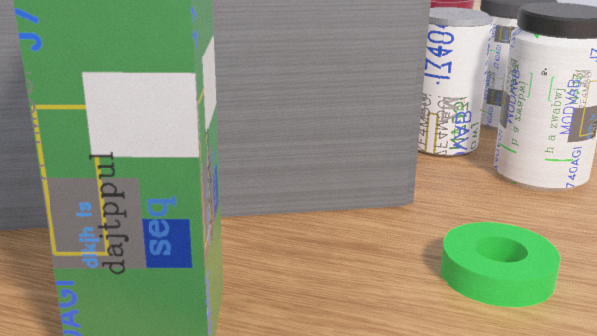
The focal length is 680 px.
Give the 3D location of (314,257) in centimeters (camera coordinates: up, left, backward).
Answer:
(-5.8, -1.0, -44.5)

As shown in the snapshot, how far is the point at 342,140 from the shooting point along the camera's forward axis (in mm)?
483

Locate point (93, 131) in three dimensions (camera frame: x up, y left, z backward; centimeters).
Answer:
(1.6, 8.7, -29.0)

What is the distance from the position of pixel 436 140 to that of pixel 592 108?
0.439 ft

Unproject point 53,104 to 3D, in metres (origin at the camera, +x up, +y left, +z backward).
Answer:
(0.026, 0.102, -0.286)

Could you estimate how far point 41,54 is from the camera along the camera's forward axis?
0.909ft

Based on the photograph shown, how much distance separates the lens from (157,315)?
1.075 feet

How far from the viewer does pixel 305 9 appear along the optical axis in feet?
1.454

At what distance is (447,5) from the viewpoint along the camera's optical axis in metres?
0.733

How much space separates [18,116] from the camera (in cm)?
44.2

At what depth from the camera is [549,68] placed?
50.1cm

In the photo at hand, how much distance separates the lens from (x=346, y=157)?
48.9 cm

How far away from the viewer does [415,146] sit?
0.498 meters

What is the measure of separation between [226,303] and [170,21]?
7.27 inches

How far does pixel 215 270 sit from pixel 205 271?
0.147ft
